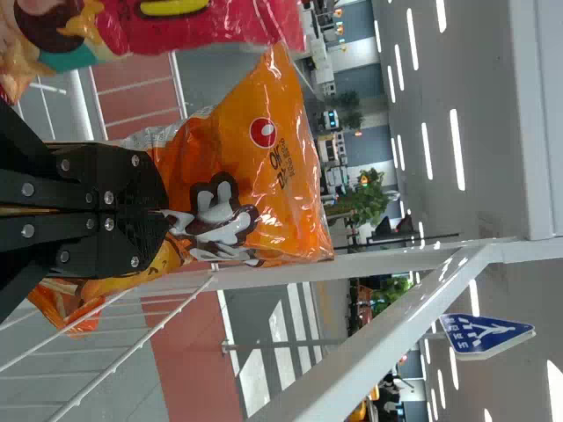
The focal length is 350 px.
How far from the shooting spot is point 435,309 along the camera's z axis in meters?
0.180

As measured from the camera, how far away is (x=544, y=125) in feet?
0.744

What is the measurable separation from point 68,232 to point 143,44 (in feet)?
0.530

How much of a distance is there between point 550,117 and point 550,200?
5.5 centimetres

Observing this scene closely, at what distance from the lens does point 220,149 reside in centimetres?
19.0

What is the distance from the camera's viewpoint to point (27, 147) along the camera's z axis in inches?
4.07

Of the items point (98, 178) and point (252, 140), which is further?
point (252, 140)

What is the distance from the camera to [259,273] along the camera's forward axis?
288 mm

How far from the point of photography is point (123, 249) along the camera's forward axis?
138 mm

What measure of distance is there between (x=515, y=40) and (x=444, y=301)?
0.177m

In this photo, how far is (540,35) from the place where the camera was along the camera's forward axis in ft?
0.732

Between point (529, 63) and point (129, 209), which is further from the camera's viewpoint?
point (529, 63)

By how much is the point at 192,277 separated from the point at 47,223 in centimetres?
20.1

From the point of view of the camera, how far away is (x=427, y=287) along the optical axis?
0.190 meters

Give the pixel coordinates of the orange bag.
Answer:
(274, 193)

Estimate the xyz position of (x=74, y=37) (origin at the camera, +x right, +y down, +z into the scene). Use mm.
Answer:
(-135, -110, 220)

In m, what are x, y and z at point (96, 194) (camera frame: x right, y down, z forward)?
(-0.069, -0.005, 0.126)

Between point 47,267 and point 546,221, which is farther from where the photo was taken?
point 546,221
